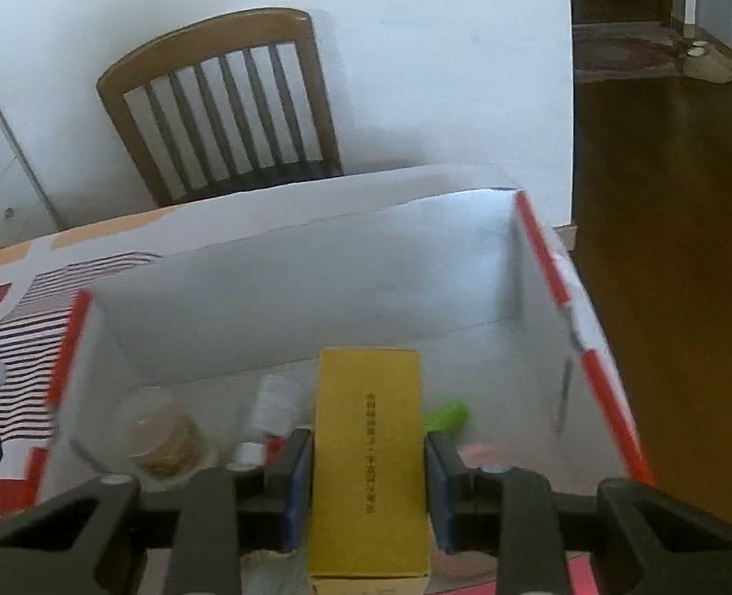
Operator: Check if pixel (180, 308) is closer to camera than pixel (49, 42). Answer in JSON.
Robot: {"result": true}
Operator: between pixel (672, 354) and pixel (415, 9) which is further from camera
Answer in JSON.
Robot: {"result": "pixel (672, 354)"}
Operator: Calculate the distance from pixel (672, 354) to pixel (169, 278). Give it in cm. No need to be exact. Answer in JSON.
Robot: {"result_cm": 122}
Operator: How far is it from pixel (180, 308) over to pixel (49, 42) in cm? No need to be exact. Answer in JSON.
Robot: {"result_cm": 104}
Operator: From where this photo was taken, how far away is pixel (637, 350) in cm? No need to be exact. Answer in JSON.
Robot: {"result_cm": 125}
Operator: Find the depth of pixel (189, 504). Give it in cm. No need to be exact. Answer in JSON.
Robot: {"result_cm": 8}
